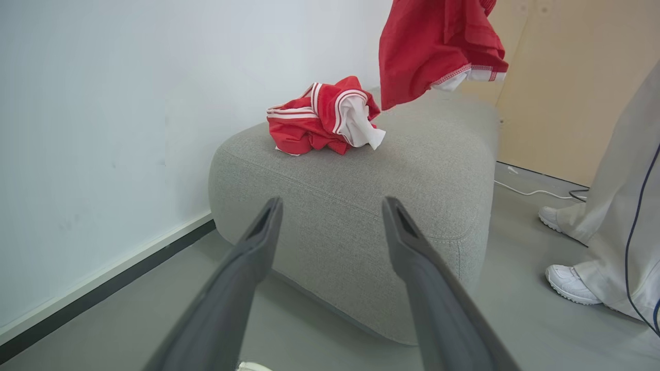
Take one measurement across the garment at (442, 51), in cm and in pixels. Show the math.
True span ≈ 15.4 cm
Edges: (378, 55), (504, 49)
Apparent span = sqrt((504 - 378)^2 + (55 - 49)^2) = 126 px
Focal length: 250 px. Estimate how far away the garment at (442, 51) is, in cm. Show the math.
Depth = focal length * true span / apparent span = 250 * 15.4 / 126 = 30.6 cm
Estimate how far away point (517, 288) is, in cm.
67.6
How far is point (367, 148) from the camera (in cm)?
48.6
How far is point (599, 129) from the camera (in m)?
1.089
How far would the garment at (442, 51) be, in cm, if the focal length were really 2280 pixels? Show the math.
Depth = focal length * true span / apparent span = 2280 * 15.4 / 126 = 278.7 cm
